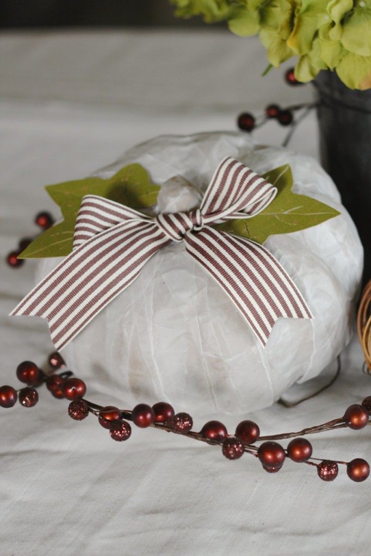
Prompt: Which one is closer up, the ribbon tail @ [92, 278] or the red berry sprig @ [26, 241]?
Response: Depth-wise, of the ribbon tail @ [92, 278] and the red berry sprig @ [26, 241], the nearer is the ribbon tail.

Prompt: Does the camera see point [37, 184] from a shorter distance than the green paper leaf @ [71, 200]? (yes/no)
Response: no

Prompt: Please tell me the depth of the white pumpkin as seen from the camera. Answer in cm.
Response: The white pumpkin sits 53.1 centimeters from the camera.

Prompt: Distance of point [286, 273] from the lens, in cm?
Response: The camera sees point [286, 273] at a depth of 53.7 centimeters.

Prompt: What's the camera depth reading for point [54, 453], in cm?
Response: The estimated depth of point [54, 453] from the camera is 57.3 centimeters.

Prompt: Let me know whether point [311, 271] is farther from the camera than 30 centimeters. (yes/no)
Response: yes

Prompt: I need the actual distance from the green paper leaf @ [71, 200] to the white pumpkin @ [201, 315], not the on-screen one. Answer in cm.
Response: The Euclidean distance from the green paper leaf @ [71, 200] to the white pumpkin @ [201, 315] measures 12.5 centimeters.

